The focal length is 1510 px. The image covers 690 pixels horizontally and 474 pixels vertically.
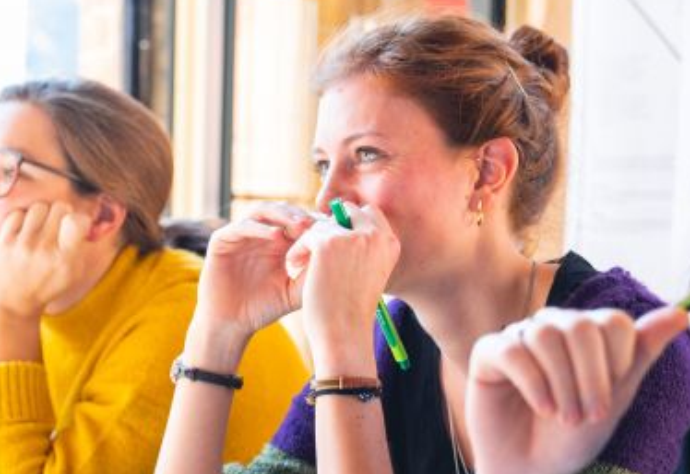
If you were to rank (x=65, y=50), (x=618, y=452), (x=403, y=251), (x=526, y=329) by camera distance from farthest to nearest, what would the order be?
(x=65, y=50)
(x=403, y=251)
(x=618, y=452)
(x=526, y=329)

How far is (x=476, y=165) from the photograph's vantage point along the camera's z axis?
173 centimetres

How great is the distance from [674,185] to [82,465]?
0.99 m

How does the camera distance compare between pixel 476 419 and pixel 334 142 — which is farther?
pixel 334 142

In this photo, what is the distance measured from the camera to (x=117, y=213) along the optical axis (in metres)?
2.13

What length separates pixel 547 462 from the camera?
1.09 meters

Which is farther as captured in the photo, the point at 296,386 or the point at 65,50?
the point at 65,50

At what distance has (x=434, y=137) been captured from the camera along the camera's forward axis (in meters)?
1.70

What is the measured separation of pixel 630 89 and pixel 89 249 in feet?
2.86

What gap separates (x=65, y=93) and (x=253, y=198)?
3.85 feet

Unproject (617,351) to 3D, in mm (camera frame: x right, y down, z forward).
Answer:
(188, 79, 1041)

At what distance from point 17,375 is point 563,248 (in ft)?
3.50

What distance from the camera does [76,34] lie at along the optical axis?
321 centimetres

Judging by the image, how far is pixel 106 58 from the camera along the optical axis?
10.7 ft

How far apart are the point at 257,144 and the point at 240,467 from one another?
5.44 feet

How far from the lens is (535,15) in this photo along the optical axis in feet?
9.71

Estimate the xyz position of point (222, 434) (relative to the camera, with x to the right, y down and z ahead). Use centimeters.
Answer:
(-13, 21, 162)

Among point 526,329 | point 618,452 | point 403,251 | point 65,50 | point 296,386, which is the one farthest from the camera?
point 65,50

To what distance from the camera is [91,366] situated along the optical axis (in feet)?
6.71

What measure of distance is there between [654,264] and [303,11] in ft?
4.19

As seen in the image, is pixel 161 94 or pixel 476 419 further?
pixel 161 94

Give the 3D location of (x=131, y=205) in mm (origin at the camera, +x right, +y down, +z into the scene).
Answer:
(-305, -45, 2156)

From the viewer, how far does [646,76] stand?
7.59 ft
